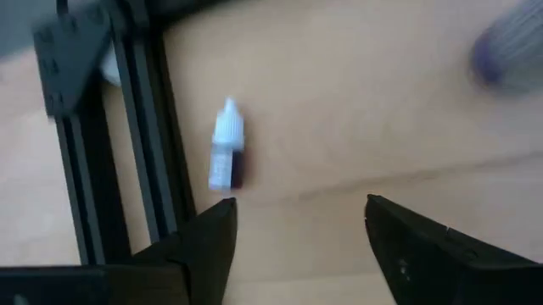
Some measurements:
The left/right gap between the gripper fingers and the food coloring bottle measures 3.5 cm left.
The z-distance from the camera to the food coloring bottle is 14.7 cm.
